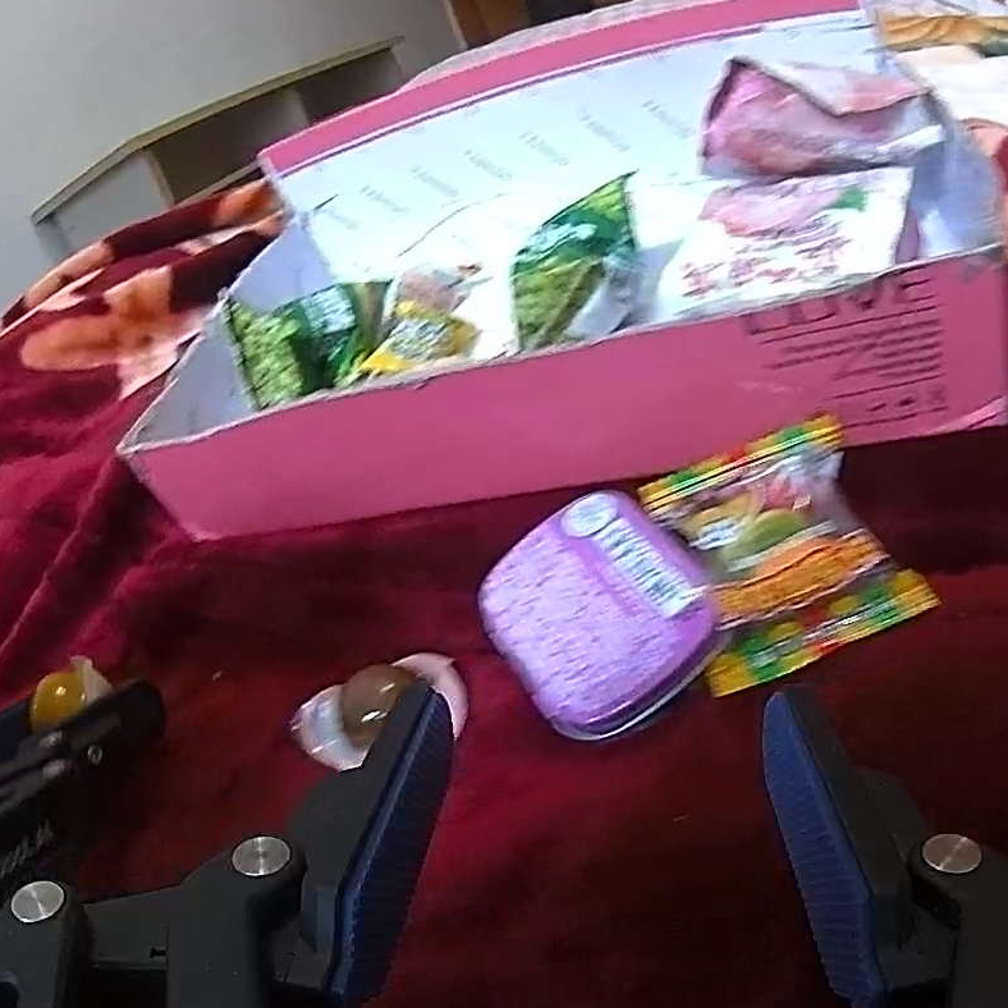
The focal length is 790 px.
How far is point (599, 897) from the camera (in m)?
0.138
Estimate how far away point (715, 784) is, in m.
0.150
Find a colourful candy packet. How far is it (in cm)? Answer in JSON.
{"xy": [797, 558], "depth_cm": 17.0}
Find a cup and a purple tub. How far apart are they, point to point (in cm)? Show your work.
Cup: pixel (58, 692), depth ≈ 18.5 cm
Purple tub: pixel (599, 622), depth ≈ 17.9 cm
Gap across the image ≈ 16.3 cm
Depth gap = 18.5 − 17.9 = 0.6 cm
Distance = √(gap across the image² + depth gap²) = √(16.3² + 0.6²) = 16.3 cm
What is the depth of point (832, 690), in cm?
15.5
